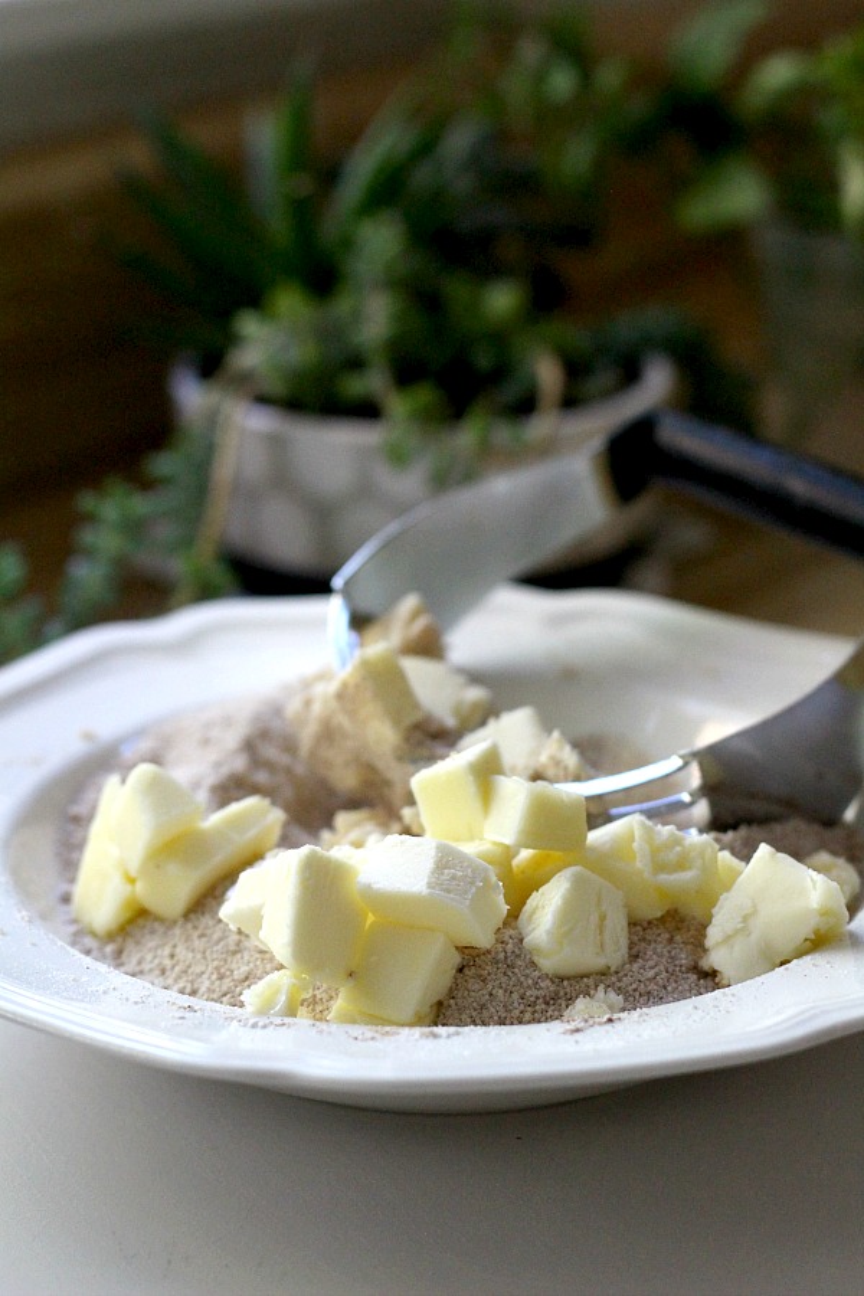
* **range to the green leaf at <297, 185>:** 0.927m.
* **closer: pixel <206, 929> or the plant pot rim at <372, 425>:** Pixel <206, 929>.
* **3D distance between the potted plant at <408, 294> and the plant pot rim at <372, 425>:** 0.060m.
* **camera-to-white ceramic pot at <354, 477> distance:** 0.872m.
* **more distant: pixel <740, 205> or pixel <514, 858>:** Pixel <740, 205>.
